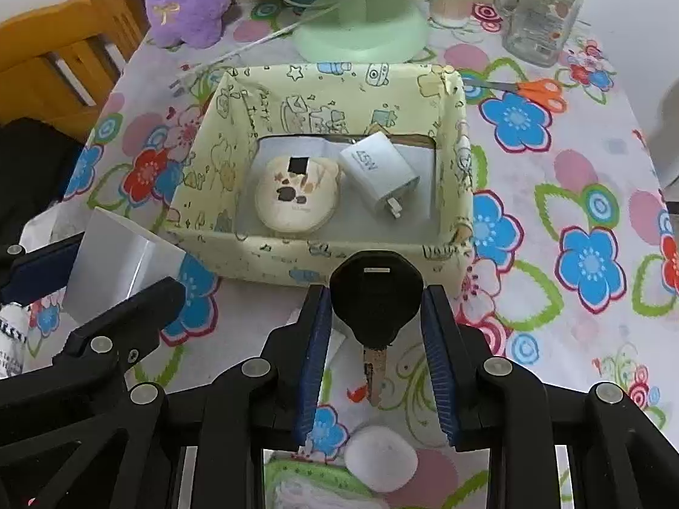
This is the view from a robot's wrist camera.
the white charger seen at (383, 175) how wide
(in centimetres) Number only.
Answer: 6.1
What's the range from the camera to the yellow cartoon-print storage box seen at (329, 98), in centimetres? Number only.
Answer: 30.4
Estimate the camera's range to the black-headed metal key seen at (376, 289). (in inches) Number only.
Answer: 4.6
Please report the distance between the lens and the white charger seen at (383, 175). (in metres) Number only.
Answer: 0.305
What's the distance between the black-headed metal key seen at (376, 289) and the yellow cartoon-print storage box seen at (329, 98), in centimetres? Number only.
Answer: 22.2
